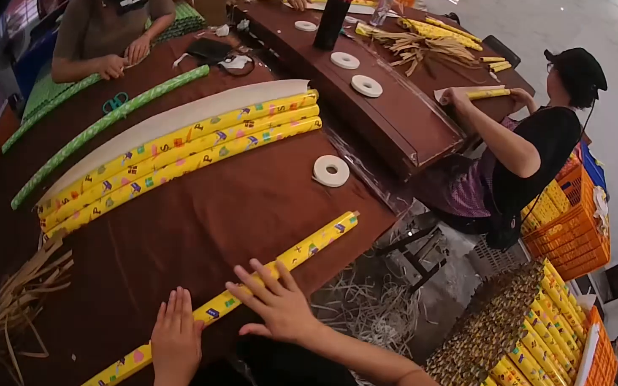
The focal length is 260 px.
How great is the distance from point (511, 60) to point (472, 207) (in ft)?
6.152

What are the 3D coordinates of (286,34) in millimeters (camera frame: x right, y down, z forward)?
(-87, -509, 719)

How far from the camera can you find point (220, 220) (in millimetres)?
450

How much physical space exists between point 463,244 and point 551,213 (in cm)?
83.9

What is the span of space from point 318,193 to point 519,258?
1.432 meters

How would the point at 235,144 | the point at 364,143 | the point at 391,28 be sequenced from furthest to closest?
the point at 391,28 > the point at 364,143 > the point at 235,144

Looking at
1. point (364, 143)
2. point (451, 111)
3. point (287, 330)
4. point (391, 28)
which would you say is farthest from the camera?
point (391, 28)

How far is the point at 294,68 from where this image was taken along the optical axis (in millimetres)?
689

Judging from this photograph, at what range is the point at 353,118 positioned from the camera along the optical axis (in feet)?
1.955

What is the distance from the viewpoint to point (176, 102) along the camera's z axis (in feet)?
1.900

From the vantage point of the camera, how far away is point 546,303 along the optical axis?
43.0cm

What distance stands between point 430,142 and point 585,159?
182.0 centimetres

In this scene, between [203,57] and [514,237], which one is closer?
[203,57]

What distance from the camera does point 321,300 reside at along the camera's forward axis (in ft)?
3.727

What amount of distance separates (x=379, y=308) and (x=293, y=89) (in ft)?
3.505

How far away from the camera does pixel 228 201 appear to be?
469 mm

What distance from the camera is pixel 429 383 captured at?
0.289 meters

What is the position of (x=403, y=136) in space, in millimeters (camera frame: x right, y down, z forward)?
(213, -134, 559)

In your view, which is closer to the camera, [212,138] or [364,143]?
[212,138]

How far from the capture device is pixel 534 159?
430mm

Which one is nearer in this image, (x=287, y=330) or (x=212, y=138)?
(x=287, y=330)

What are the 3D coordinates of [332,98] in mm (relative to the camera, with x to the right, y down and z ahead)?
(54, -242, 627)

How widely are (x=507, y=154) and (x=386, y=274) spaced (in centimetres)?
95.0
